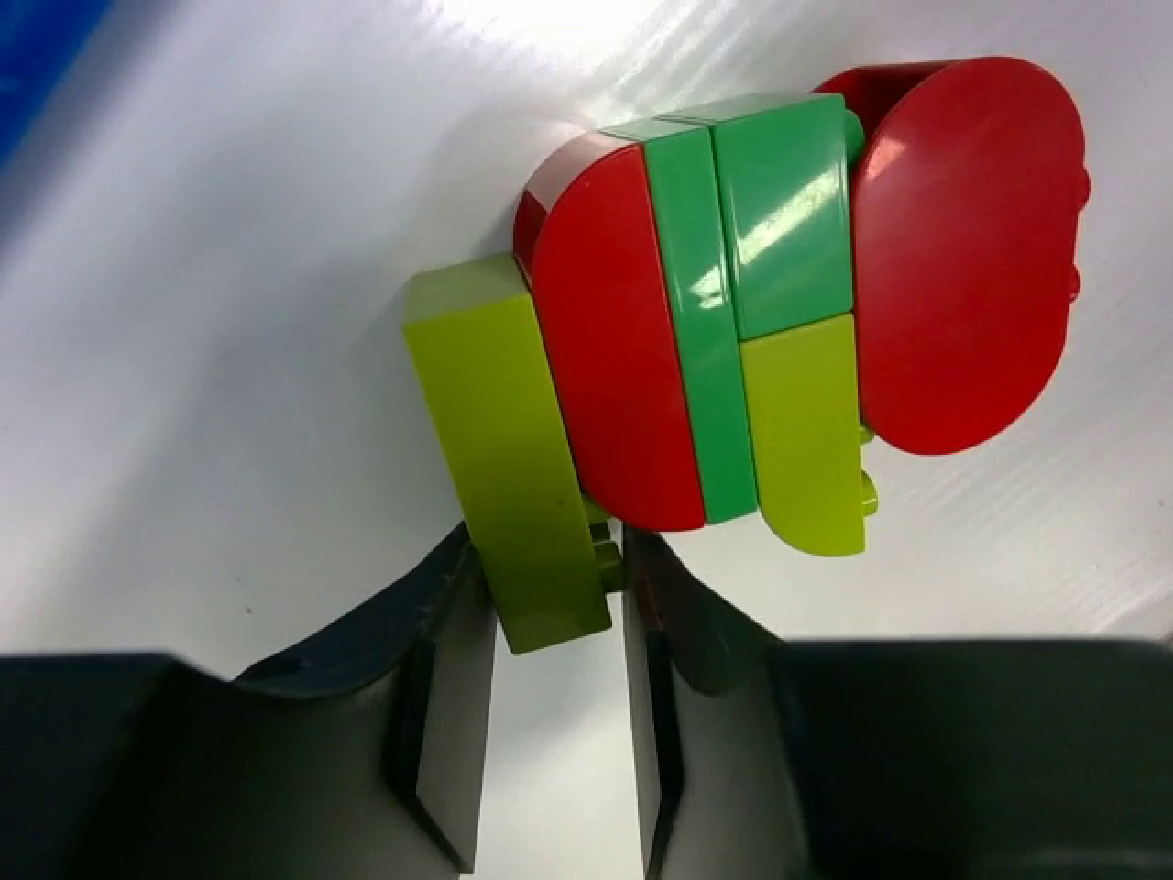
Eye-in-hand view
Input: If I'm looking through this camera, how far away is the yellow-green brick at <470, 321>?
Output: 0.101 metres
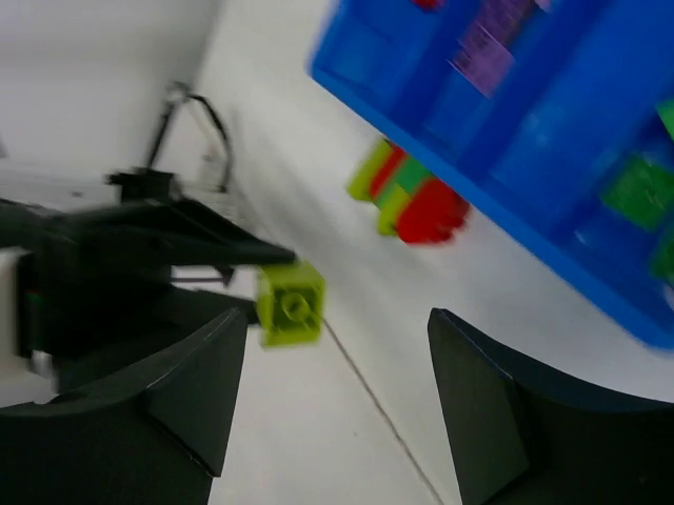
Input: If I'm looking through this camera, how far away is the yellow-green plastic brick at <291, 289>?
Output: 0.223 metres
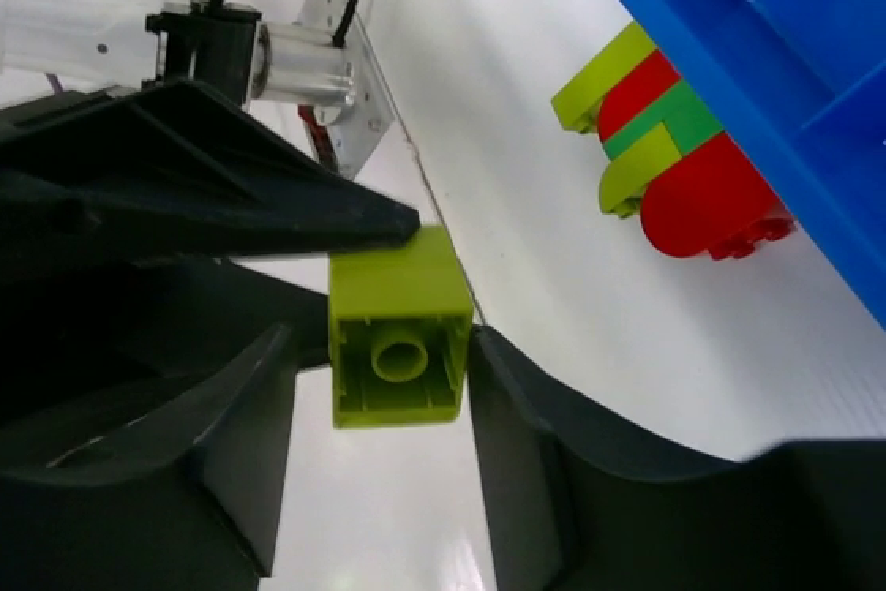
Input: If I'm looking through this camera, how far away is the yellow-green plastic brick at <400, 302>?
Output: 0.137 metres
